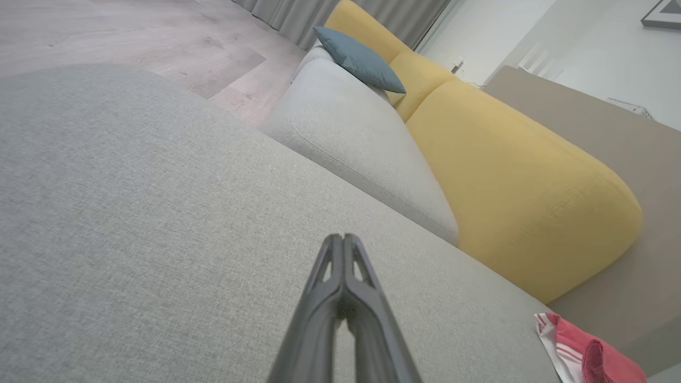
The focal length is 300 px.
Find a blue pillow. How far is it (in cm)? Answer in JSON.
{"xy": [359, 59], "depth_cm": 157.3}
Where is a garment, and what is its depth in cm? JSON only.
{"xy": [601, 368], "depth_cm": 37.7}
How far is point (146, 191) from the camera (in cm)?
23.1
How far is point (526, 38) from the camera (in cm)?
161.3
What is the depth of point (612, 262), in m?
0.77
